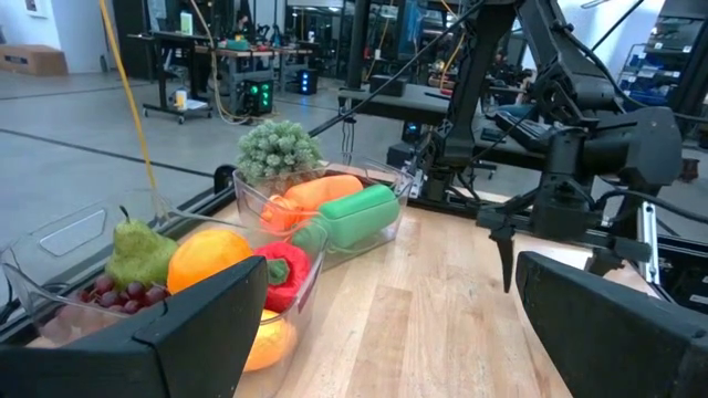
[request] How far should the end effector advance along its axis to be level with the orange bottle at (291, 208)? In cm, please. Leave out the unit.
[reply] 40.9
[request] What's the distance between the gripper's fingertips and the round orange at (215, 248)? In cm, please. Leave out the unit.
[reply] 23.4
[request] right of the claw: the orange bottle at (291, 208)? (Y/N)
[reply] N.
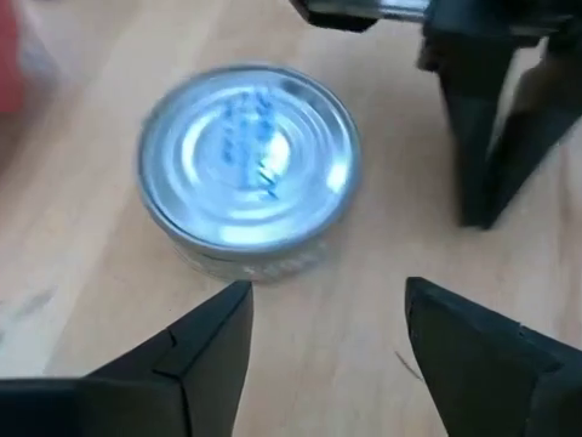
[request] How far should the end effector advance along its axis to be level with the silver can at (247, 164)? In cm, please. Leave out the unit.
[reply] 3.7
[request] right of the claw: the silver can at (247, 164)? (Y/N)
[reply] N.
